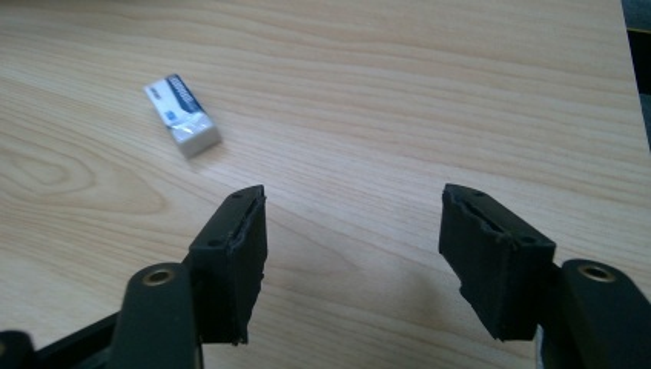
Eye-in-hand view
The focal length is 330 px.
Measured from the camera, the eraser at (x=183, y=114) is 0.146 meters away.
The distance between the lens and the point at (x=422, y=271) is 0.118 meters.
The range from the camera to the point at (x=355, y=165) is 0.143 meters.
Looking at the point at (x=313, y=162) and the point at (x=464, y=208), the camera sits closer to the point at (x=464, y=208).
The camera is separated from the point at (x=363, y=151) by 0.146 meters.
